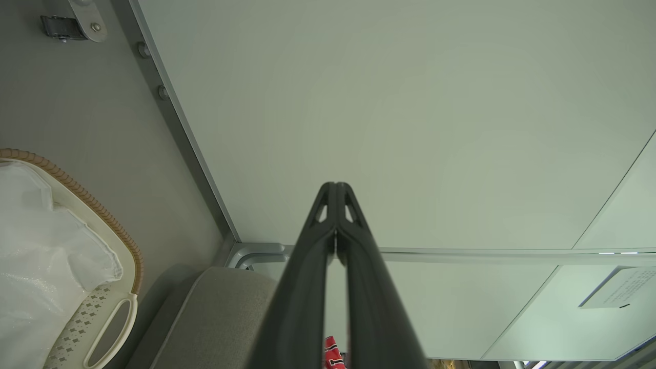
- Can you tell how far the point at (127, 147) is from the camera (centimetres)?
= 53.6
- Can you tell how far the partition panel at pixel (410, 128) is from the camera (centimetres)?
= 57.8
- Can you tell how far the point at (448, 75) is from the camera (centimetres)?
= 50.0
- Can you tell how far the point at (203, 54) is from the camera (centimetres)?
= 52.3
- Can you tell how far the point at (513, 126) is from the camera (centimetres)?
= 54.0
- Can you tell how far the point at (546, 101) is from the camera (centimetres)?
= 50.1
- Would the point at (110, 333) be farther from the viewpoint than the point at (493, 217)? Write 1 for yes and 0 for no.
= 0
